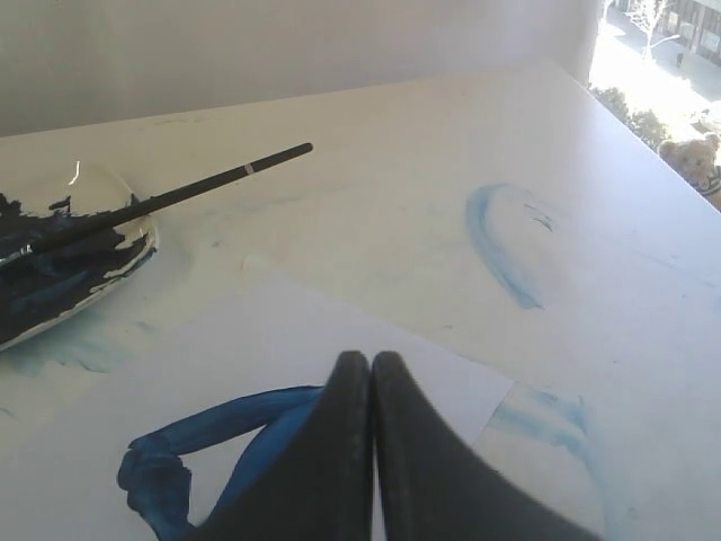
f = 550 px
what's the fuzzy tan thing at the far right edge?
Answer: It looks like a teddy bear.
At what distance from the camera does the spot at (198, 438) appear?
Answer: About 30.6 cm.
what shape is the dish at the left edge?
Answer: The dish has a rounded shape.
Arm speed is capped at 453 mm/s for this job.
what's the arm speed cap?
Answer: 453 mm/s
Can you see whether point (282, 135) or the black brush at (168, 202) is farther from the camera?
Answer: Point (282, 135).
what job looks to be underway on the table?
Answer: Someone or something seems to be painting in blue on a sheet of paper.
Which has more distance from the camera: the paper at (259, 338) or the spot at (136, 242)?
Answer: The spot at (136, 242).
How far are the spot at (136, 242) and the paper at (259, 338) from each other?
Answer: About 16.4 cm.
